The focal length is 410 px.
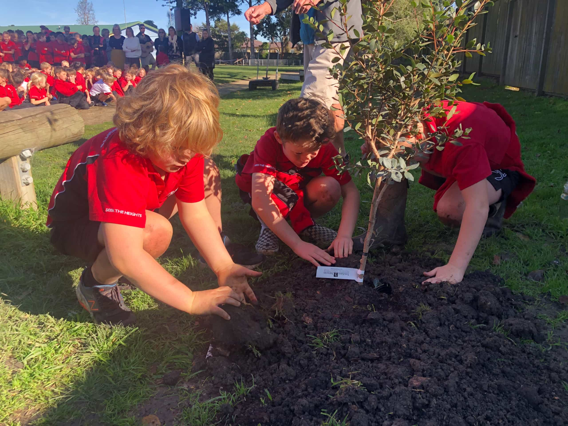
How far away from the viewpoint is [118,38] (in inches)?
679

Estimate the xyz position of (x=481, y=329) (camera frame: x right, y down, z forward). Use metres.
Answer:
(1.03, 0.61, 2.15)

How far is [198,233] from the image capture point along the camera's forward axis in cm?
246

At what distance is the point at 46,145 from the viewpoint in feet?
12.5

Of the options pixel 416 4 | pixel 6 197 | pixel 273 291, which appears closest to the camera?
pixel 416 4

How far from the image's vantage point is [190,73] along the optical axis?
2010 millimetres

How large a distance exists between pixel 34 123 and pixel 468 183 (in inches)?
140

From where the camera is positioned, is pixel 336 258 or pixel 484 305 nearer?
pixel 484 305

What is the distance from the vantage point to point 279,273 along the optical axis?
9.41ft

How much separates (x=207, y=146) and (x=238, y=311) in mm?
850

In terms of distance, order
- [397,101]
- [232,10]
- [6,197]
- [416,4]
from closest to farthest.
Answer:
[416,4] < [397,101] < [6,197] < [232,10]

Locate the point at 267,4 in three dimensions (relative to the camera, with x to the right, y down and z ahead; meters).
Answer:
(-0.14, -1.77, 3.49)

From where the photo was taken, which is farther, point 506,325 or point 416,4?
point 506,325

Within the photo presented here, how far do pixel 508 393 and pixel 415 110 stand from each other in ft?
4.37

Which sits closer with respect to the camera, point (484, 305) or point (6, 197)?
point (484, 305)

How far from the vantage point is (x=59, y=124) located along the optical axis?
3.91 m

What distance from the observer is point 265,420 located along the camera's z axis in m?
1.68

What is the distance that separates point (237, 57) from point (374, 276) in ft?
197

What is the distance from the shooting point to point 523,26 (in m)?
11.3

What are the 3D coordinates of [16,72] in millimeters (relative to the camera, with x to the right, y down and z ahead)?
(-6988, -3655, 10742)

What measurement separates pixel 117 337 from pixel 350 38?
6.66 feet

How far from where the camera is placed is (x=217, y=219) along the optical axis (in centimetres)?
309

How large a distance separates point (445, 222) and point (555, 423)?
1.81 meters
